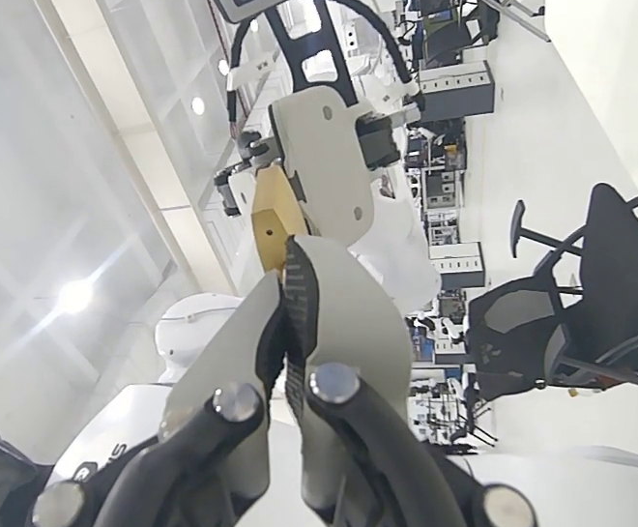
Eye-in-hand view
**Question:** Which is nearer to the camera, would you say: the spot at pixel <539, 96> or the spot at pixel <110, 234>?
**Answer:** the spot at pixel <539, 96>

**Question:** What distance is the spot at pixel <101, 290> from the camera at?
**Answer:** 3.87 m

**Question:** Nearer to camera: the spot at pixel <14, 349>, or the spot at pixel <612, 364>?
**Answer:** the spot at pixel <612, 364>

